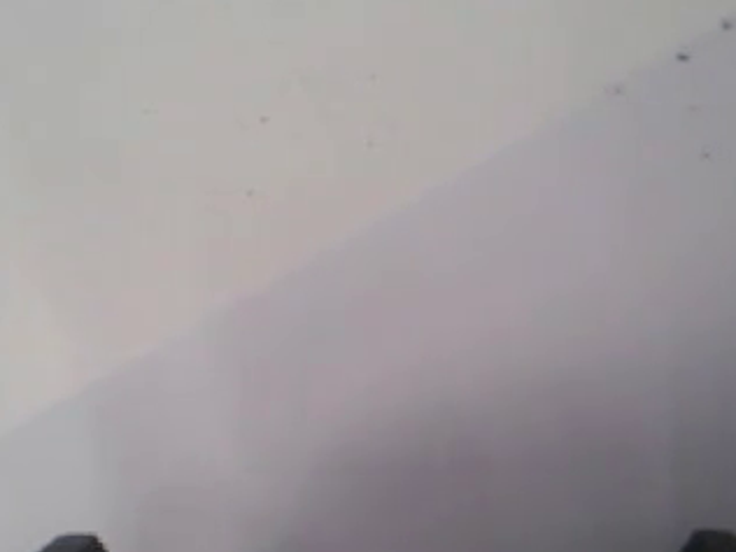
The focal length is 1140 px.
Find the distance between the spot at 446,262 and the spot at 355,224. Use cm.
1.1 cm
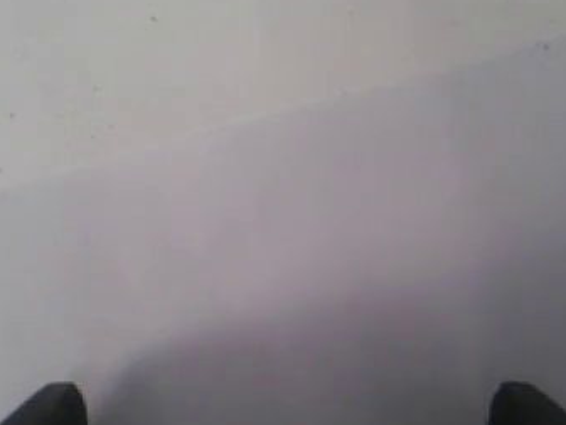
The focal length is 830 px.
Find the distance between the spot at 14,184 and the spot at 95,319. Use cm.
2.5 cm
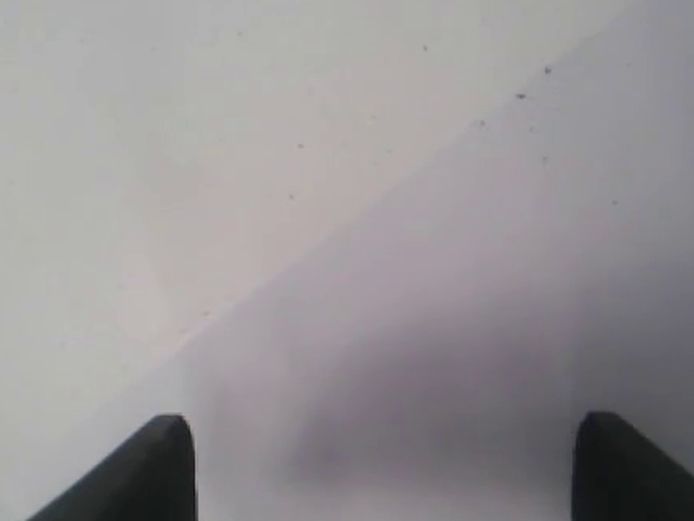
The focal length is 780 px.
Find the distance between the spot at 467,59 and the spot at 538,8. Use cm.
1.4 cm
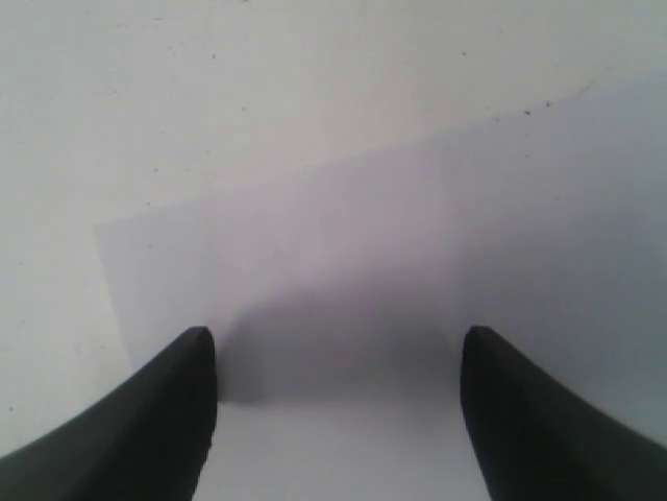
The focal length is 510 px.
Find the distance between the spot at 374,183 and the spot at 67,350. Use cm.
8.7 cm
